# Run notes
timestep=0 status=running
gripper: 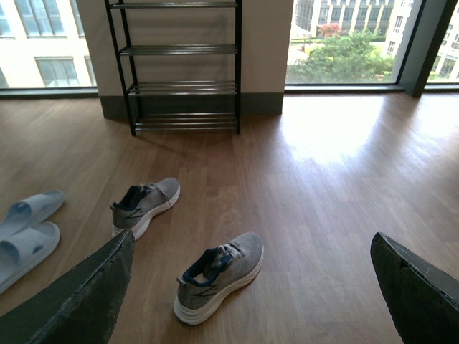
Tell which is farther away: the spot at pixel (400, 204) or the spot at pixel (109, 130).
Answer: the spot at pixel (109, 130)
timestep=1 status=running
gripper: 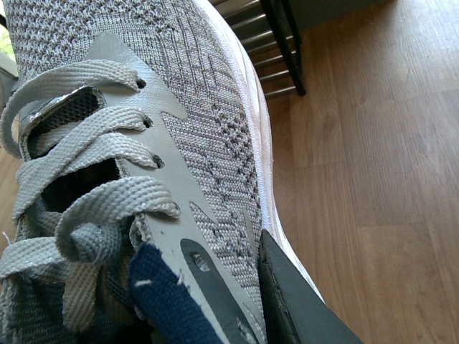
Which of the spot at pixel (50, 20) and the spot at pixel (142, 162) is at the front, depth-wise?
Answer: the spot at pixel (142, 162)
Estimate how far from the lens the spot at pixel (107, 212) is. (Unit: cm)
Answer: approximately 6.2cm
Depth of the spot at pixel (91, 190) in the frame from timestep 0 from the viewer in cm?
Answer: approximately 92.7cm
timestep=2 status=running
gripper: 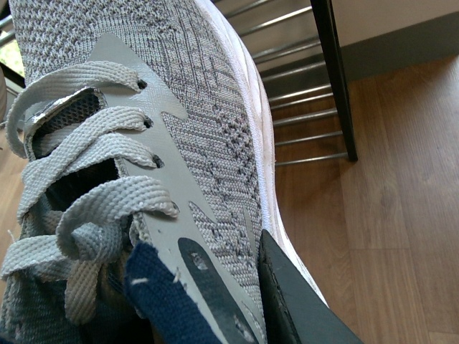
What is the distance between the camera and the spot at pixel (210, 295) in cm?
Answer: approximately 6.1cm
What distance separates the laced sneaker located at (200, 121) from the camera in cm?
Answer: approximately 9.0cm
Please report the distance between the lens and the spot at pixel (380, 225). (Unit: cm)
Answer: approximately 52.6cm
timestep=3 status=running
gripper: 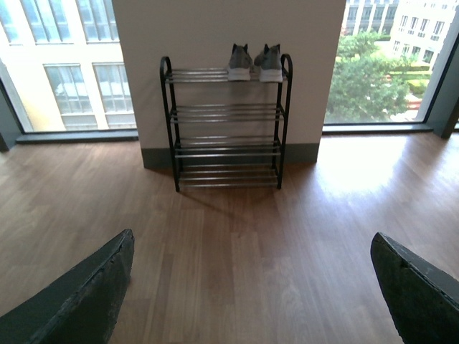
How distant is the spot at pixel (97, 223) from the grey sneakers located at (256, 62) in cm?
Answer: approximately 86.1cm
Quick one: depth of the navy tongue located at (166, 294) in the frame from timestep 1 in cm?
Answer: approximately 5.6cm
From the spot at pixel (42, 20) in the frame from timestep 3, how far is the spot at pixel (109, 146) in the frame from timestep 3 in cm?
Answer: approximately 69.9cm
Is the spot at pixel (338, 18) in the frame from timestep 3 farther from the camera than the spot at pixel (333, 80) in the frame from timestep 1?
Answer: yes
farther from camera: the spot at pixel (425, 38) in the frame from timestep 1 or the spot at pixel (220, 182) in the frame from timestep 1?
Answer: the spot at pixel (425, 38) in the frame from timestep 1
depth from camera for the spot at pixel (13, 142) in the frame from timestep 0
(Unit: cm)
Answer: approximately 120.2cm
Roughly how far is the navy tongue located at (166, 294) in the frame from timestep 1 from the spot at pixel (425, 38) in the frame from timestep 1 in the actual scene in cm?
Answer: approximately 74.7cm
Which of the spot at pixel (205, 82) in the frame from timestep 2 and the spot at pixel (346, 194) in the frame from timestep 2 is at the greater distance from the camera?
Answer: the spot at pixel (346, 194) in the frame from timestep 2
